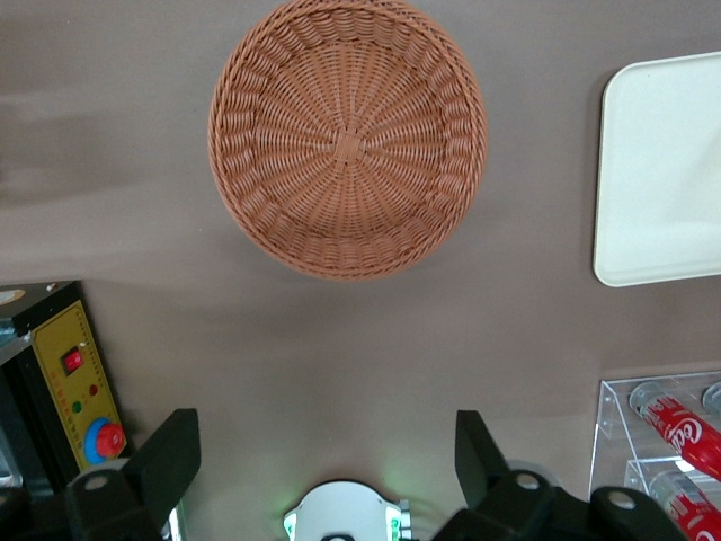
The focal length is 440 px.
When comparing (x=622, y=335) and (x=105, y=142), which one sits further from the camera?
(x=622, y=335)

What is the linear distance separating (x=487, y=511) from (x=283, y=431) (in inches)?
23.58

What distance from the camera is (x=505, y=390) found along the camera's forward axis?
627 mm

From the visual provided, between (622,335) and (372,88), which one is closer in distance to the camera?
(372,88)

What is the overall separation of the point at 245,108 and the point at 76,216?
0.257 metres

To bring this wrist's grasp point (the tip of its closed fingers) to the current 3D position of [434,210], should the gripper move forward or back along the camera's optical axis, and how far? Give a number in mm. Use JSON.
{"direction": "forward", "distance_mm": 337}

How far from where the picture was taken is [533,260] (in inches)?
22.08

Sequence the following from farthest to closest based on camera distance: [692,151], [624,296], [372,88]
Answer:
[624,296] → [692,151] → [372,88]

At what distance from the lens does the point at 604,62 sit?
1.581 ft

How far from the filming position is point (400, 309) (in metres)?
0.581

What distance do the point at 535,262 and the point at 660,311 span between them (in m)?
0.195

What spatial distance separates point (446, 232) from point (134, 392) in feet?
1.595

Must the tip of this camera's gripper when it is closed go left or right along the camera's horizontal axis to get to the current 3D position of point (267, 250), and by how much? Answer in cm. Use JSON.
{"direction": "left", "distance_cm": 9.7}

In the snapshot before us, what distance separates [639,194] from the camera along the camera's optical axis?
0.532m

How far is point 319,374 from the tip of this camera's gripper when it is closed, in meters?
0.460

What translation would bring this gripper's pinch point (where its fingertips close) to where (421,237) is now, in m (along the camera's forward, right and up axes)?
(0.338, 0.079, 0.097)

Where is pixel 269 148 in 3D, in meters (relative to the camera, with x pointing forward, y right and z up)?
(0.498, -0.107, 0.146)

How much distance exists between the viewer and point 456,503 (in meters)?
0.698

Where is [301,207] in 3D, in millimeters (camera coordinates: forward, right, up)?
(522, -74, 82)

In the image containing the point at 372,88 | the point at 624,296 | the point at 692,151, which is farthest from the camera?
the point at 624,296

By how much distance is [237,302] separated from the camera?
1.881 ft

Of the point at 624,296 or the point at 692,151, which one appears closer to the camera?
the point at 692,151

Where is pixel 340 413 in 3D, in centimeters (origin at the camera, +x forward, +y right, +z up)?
(63.5, -3.3, -19.9)

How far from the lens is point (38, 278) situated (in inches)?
21.84

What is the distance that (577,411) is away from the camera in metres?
0.642

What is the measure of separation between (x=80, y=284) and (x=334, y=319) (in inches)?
12.96

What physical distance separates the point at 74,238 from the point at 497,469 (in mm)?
588
